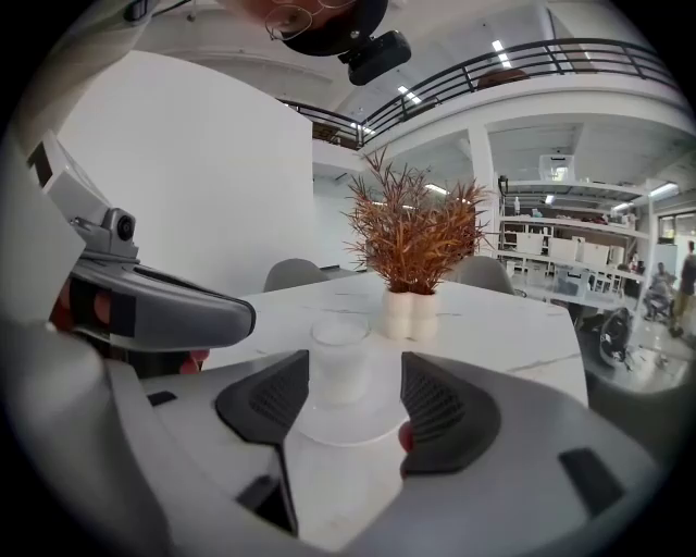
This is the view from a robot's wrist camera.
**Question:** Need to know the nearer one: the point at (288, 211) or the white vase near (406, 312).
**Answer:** the white vase near (406, 312)

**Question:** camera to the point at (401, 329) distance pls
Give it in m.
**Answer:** 0.238 meters

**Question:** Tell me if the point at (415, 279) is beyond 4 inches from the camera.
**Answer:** yes

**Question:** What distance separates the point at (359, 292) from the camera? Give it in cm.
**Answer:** 51.1 centimeters

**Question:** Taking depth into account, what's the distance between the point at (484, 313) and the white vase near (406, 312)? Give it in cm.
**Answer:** 23.0 centimeters

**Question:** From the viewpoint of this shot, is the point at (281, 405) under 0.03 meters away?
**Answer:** no

